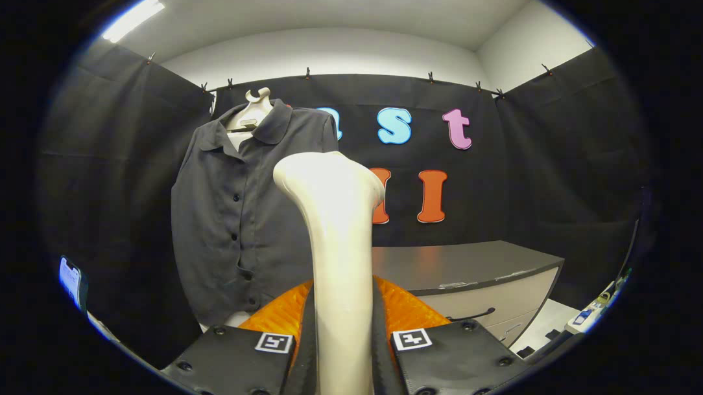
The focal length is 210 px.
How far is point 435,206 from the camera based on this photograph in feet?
3.664

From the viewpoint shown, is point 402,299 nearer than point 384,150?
Yes

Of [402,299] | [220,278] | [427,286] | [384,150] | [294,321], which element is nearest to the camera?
[294,321]

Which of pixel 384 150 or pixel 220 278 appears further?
pixel 384 150

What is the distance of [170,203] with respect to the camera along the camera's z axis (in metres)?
0.833

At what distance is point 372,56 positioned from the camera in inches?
62.61

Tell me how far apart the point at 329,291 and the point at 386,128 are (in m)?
1.160

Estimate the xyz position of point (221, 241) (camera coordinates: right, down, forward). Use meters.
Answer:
(-0.299, 0.119, 0.417)

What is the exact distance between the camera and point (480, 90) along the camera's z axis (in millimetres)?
1135

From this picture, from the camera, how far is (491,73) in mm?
1591

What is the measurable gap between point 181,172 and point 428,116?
49.28 inches

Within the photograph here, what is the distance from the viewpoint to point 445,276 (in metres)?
0.394

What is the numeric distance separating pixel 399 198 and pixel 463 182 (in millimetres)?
408

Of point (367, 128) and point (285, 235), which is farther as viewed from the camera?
point (367, 128)

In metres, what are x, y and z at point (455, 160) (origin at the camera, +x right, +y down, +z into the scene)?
(0.607, -0.244, 1.115)

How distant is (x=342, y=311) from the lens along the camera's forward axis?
95mm

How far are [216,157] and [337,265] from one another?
0.487 m

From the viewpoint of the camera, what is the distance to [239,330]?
6.5 cm

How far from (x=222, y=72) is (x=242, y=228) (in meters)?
2.162

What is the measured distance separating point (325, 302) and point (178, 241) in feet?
1.668

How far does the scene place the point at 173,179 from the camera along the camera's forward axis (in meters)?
0.873

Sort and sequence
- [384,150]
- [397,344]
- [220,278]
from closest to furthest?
[397,344] < [220,278] < [384,150]

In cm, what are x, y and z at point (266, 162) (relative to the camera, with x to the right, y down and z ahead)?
(-19.0, -8.8, 44.2)
